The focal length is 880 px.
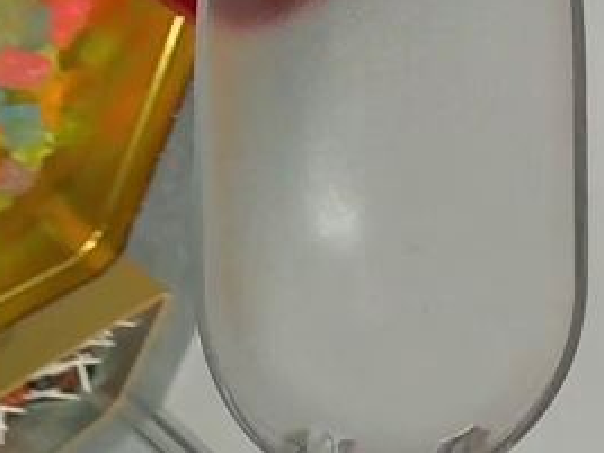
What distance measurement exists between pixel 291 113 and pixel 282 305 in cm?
2.6

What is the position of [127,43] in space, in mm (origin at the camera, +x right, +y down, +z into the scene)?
(-58, -61, 314)

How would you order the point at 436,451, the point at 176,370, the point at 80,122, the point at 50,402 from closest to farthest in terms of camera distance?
the point at 436,451
the point at 80,122
the point at 50,402
the point at 176,370

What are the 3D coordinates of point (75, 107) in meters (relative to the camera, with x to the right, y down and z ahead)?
(-0.082, -0.043, 0.341)

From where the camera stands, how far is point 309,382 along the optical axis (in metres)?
0.121

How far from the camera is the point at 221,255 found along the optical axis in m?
0.127

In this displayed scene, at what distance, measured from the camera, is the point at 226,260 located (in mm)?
126

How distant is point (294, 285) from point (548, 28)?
0.164 ft

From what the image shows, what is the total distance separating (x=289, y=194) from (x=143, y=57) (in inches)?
8.07

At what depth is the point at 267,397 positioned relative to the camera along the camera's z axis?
0.123m

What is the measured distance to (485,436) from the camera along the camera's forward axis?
0.392ft

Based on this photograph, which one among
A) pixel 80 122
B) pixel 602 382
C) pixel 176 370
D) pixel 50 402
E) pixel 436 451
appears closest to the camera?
pixel 436 451

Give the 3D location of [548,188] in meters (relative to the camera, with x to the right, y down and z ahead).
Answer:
(0.035, -0.005, 0.123)

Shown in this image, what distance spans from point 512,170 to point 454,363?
0.092ft

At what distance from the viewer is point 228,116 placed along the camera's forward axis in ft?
0.409

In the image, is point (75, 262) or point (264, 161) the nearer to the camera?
point (264, 161)

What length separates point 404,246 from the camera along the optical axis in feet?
0.391

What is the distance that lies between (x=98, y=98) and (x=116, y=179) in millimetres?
31

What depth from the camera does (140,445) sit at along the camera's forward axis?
0.821 m

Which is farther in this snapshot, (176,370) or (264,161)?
(176,370)

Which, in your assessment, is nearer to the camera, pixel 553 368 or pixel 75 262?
pixel 553 368

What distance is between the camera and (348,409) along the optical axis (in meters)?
0.121

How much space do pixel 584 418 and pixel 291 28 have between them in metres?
0.520
